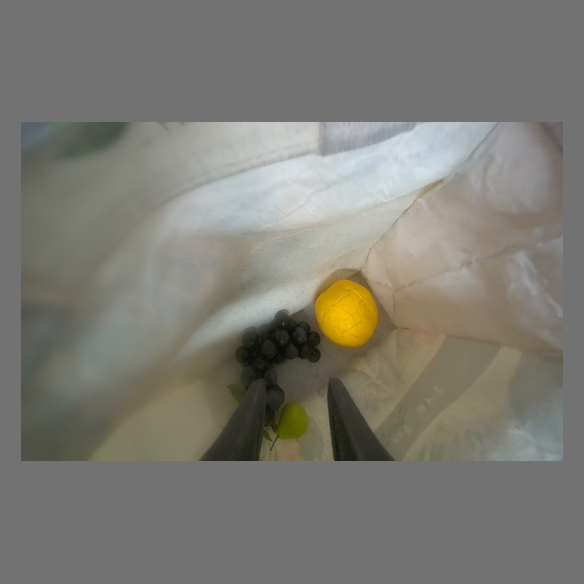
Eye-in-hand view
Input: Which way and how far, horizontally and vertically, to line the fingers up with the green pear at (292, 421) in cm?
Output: Jog 0.2 cm to the left and 14.0 cm down.
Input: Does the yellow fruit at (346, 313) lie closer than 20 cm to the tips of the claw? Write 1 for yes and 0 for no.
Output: 1
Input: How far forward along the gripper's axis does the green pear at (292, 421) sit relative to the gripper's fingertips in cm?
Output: Approx. 6.5 cm.
